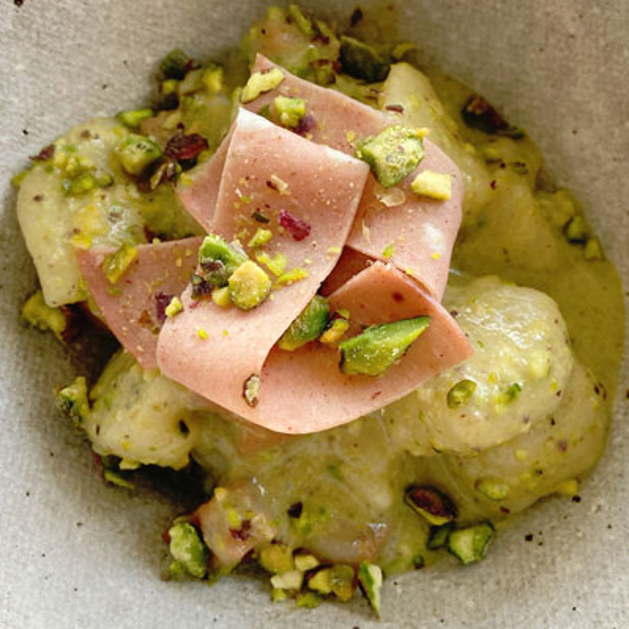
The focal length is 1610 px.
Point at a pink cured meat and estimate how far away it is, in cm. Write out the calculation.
Position in the image: (317, 366)
Endpoints: (226, 407), (450, 316)
Apparent span = √((450 − 226)² + (407 − 316)²) = 242 px
True span ≈ 3.7 cm
Distance = focal length × true span / apparent span = 1610 × 3.7 / 242 = 24.6 cm
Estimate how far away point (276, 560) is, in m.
0.263
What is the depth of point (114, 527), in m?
0.266
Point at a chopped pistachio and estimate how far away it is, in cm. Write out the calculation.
Position in the image: (380, 346)
Endpoints: (341, 366), (429, 320)
Apparent span = √((429 − 341)² + (366 − 320)²) = 99 px
True span ≈ 1.5 cm
Distance = focal length × true span / apparent span = 1610 × 1.5 / 99 = 24.4 cm
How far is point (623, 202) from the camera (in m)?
0.276
